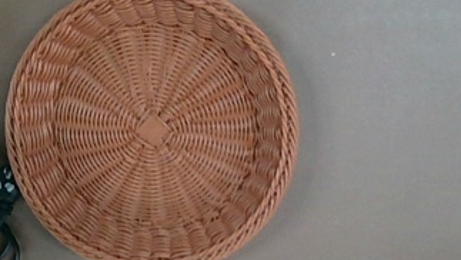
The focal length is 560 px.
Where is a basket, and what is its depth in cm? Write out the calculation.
Location: (153, 106)
Endpoints: (6, 127), (297, 127)
Span in pixels = 297 - 6 = 291 px
Physical span ≈ 29.0 cm
Distance = focal length · physical span / span in pixels = 560 · 29.0 / 291 = 55.8 cm
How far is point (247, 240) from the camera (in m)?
0.56
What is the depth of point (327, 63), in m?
0.57
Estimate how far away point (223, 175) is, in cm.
59.4
